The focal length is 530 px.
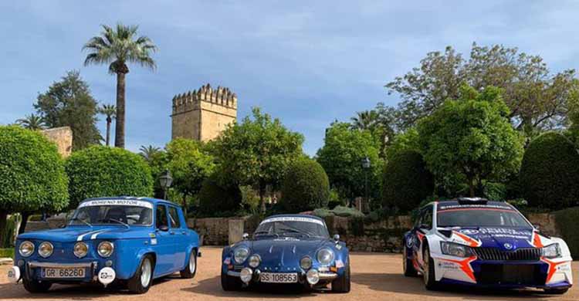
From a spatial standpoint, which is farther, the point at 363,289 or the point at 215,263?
the point at 215,263

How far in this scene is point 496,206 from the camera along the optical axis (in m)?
9.33

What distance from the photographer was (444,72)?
35.1 m

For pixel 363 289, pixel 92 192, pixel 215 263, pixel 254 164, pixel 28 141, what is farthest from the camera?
pixel 254 164

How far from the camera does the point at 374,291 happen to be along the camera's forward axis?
8.41 metres

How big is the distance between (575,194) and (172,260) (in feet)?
48.1

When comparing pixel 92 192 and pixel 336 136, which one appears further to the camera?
pixel 336 136

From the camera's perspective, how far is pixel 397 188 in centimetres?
2147

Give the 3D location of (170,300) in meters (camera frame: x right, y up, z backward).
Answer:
(-1.65, -2.09, -7.34)

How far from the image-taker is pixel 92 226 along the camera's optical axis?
8273 millimetres

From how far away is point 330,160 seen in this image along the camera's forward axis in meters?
36.3

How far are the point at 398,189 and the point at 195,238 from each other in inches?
484

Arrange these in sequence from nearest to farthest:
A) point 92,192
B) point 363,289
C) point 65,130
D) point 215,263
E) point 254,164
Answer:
point 363,289
point 215,263
point 92,192
point 254,164
point 65,130

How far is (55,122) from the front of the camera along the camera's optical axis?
57.5 meters

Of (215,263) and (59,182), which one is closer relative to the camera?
(215,263)

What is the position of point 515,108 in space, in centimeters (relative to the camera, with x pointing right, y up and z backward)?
(1421, 265, -3319)

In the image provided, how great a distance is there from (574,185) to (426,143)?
5728 millimetres

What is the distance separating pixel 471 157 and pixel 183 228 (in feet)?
43.7

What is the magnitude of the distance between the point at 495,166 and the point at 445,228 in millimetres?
13229

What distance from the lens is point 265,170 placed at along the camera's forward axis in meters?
29.5

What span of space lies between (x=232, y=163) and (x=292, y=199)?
550cm

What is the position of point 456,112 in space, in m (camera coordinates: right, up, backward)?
(6.62, 1.51, -20.88)

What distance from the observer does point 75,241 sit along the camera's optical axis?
23.7 feet
